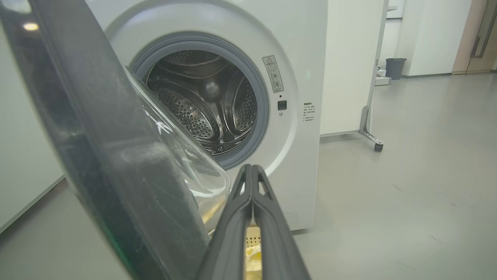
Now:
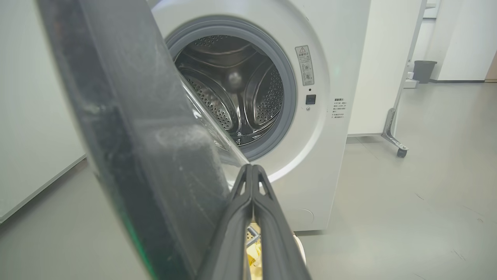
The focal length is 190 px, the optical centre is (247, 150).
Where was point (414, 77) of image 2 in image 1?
[386, 75]
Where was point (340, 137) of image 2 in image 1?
[313, 138]
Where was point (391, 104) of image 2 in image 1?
[364, 103]
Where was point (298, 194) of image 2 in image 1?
[280, 196]
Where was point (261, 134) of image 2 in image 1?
[241, 140]
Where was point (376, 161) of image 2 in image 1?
[355, 157]
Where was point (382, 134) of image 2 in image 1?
[359, 131]
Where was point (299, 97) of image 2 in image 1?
[271, 104]
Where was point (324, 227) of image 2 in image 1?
[309, 225]
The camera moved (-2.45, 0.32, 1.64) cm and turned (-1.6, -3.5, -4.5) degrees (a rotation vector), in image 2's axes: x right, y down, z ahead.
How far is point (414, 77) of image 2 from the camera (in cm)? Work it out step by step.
In image 1: (386, 75)
Lens distortion: too large to triangulate
Estimated depth ~ 259.9 cm
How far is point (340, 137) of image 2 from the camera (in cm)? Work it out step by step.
In image 1: (313, 138)
Lens distortion: small
Without the rotation = (313, 138) rotated by (1.6, 3.5, 4.5) degrees = (327, 138)
Disparity in x = 327 - 340 = -13 px
Pixels from centre = 327 - 247 = 80 px
Depth = (focal length * move right - pixels from centre * move ahead) / disparity = (190 * (-2.45) - 80 * 1.64) / (-13) = (-465.5 - 131.2) / (-13) = -596.7 / (-13) = 45.9 cm
